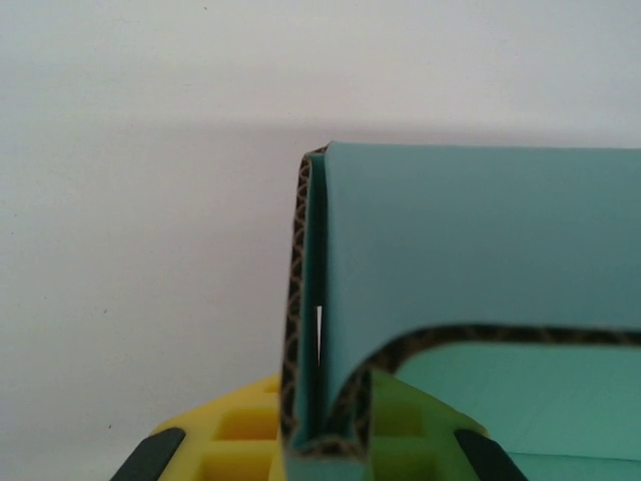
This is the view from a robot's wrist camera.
- depth from camera for the point at 70,260
- 17.6 centimeters.
- Which one is closer to the lens, the point at 564,38 or the point at 281,238, in this image?
- The point at 281,238.
- Q: distance between the point at 65,65 and the point at 241,161?
- 11.3 centimeters.
- Which has the larger depth value, the point at 88,194 or the point at 291,74?
- The point at 291,74.
- how about the point at 241,161, is it farther than 8.5 centimeters from the camera
- Yes.
- Estimate depth: the point at 65,65.
- 21.5 centimeters.
